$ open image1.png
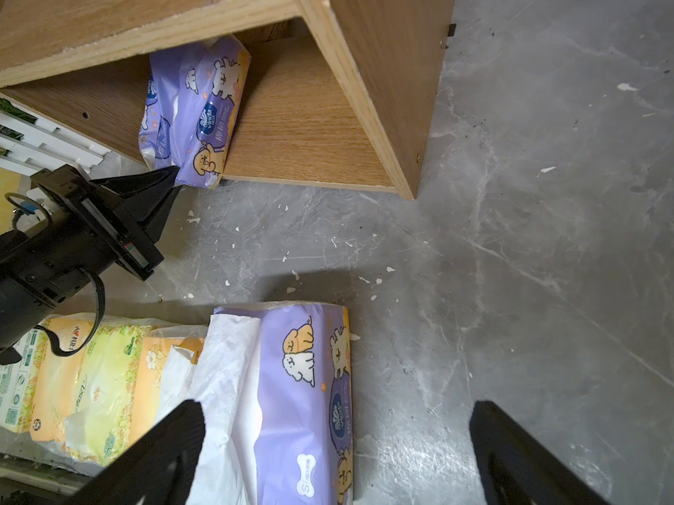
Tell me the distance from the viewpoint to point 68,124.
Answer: Approximately 26.6 centimetres.
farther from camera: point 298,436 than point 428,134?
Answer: No.
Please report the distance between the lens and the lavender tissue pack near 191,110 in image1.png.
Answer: Approximately 27.1 centimetres.
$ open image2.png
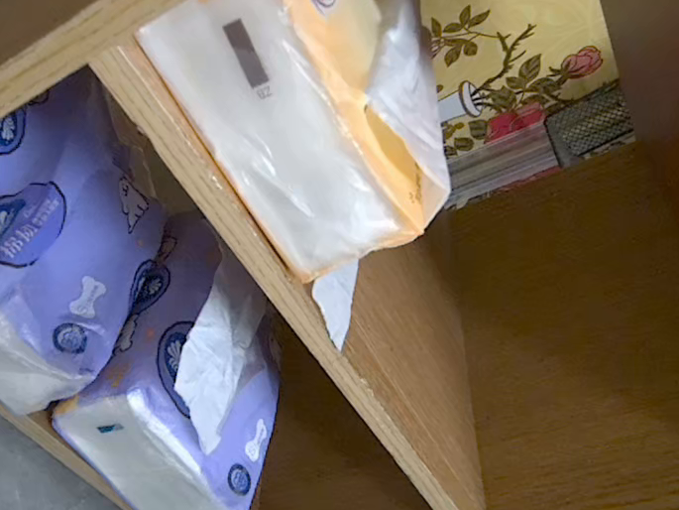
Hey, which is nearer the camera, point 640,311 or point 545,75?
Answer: Point 640,311.
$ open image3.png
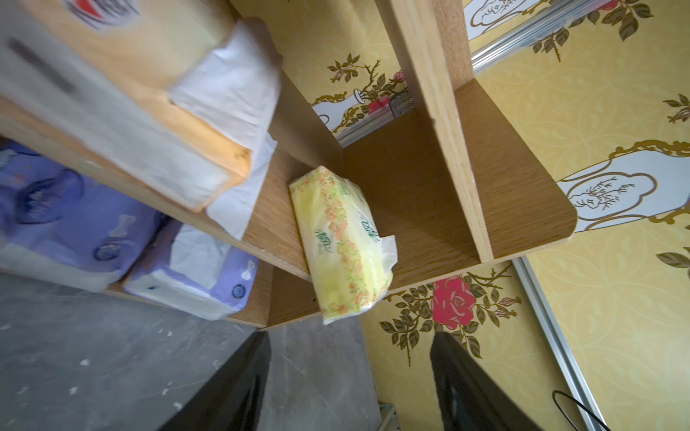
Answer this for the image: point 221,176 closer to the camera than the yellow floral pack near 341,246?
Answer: Yes.
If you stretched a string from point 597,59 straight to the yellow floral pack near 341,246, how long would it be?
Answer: Approximately 79.1 centimetres.
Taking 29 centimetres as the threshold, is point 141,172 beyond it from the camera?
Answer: No.
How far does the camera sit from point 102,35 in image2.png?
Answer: Approximately 17.1 centimetres.
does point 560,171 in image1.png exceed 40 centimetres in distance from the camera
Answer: No.
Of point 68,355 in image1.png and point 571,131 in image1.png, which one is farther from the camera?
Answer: Point 68,355 in image1.png.
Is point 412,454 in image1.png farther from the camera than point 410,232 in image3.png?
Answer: No.
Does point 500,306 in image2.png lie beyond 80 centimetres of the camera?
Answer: No.
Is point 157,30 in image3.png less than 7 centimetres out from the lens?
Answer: No.
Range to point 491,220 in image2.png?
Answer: Approximately 51.5 centimetres.
